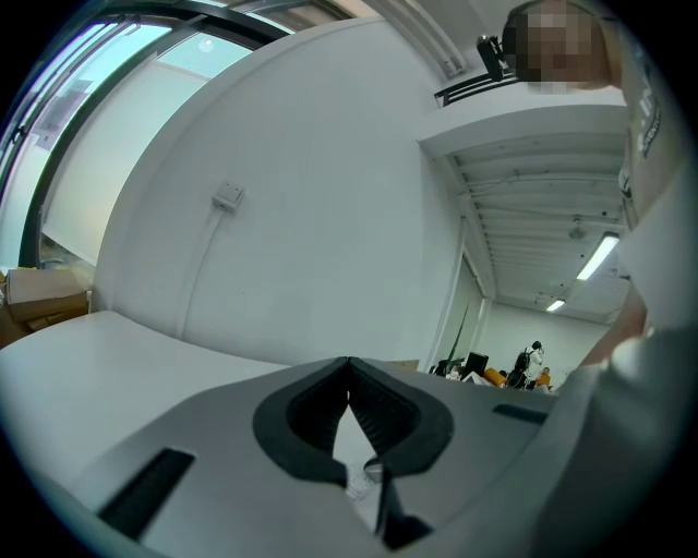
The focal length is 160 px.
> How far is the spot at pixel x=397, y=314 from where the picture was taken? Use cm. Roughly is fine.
About 104 centimetres.
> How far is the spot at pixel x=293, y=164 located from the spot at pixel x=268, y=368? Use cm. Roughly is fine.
About 77 centimetres.
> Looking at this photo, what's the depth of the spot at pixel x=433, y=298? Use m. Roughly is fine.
About 1.35 metres.
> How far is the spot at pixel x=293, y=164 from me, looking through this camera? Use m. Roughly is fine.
About 0.56 metres.
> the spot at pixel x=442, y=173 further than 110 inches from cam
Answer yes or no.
No.
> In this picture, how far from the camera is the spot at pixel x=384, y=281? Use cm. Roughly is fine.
About 93 centimetres.
